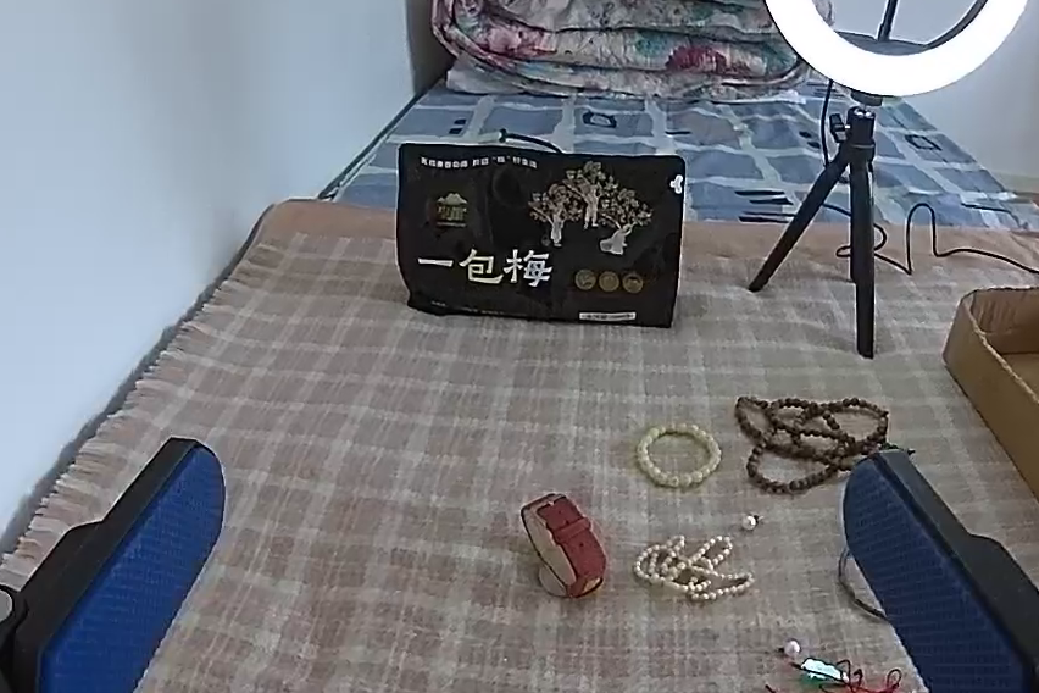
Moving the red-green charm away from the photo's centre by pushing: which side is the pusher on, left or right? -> Left
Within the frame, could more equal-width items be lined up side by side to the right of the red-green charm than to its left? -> No
